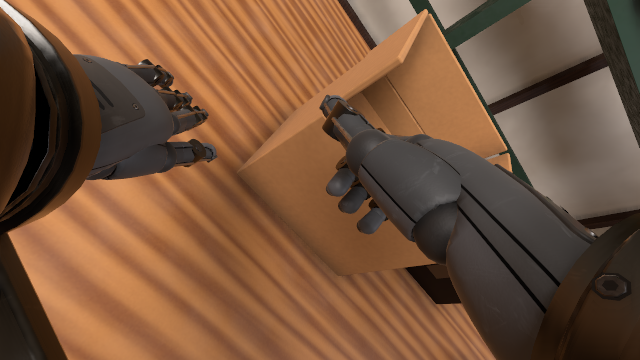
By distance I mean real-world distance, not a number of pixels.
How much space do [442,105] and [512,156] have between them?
206.2 cm

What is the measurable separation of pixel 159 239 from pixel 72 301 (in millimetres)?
71

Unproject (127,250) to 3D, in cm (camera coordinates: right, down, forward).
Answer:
(-16.3, 6.0, 24.2)

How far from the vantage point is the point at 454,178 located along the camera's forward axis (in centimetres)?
8.0

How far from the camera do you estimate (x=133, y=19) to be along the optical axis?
31.2cm

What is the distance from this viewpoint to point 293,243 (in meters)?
0.36

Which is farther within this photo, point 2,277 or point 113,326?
point 113,326

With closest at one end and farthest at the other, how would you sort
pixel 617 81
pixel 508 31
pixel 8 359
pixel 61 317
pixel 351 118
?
1. pixel 8 359
2. pixel 351 118
3. pixel 61 317
4. pixel 617 81
5. pixel 508 31

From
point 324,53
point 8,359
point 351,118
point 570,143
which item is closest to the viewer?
point 8,359

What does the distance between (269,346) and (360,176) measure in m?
0.28

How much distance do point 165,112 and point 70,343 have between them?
7.27 inches

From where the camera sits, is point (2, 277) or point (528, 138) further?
point (528, 138)

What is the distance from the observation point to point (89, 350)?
0.21m

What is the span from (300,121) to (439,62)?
0.17 meters

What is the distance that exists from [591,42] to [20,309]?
9.322ft

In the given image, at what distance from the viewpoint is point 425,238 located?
0.08 metres

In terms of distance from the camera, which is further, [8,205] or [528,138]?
[528,138]

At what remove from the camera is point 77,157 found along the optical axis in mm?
75

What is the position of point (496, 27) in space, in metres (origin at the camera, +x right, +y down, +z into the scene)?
(1.283, -1.108, 2.081)

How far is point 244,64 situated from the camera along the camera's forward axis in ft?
1.33

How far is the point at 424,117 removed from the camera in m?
0.37

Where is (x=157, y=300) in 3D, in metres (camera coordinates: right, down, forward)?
(-0.139, 0.103, 0.245)

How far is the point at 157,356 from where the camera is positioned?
0.23 m
